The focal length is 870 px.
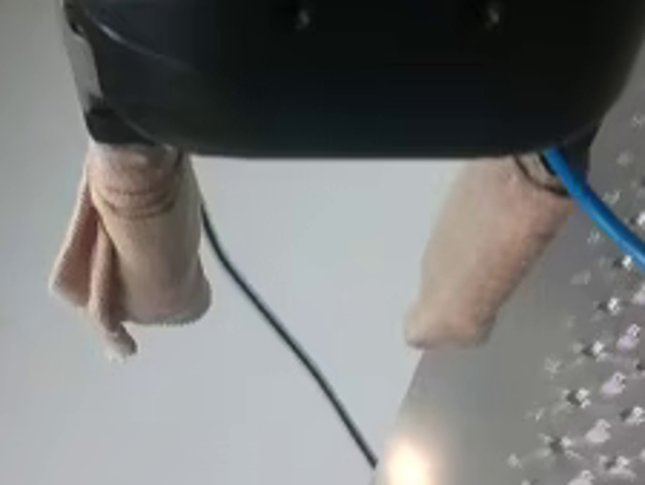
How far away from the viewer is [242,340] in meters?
1.215

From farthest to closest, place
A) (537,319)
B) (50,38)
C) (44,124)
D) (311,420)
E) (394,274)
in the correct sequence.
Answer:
(50,38), (44,124), (394,274), (311,420), (537,319)

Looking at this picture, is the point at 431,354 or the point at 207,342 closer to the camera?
the point at 431,354

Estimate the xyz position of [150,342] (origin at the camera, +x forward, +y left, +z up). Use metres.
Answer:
(1.253, 0.250, -0.146)

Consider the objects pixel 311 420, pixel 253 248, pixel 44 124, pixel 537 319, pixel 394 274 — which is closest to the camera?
pixel 537 319

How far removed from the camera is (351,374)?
3.802ft

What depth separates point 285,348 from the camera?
118.9 cm

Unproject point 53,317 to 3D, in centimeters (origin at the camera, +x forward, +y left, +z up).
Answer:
(132.2, 41.6, -11.5)

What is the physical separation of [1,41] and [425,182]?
931 millimetres

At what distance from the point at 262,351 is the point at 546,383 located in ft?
2.879

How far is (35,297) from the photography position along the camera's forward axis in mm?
1350

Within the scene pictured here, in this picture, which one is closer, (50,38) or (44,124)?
(44,124)

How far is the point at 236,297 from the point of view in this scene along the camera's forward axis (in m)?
1.252

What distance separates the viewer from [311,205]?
1.312 meters

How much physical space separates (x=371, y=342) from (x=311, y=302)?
4.36 inches

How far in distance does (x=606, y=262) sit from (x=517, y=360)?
54mm

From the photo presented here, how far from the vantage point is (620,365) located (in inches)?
13.34

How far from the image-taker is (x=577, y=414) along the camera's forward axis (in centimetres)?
33.4

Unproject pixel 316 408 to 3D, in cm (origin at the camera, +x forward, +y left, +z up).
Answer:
(114.1, 0.8, -21.8)

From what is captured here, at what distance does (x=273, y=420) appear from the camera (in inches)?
45.30

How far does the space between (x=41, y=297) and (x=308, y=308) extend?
43.8cm

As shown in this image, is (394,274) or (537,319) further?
(394,274)

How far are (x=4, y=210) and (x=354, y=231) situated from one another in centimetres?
61.9
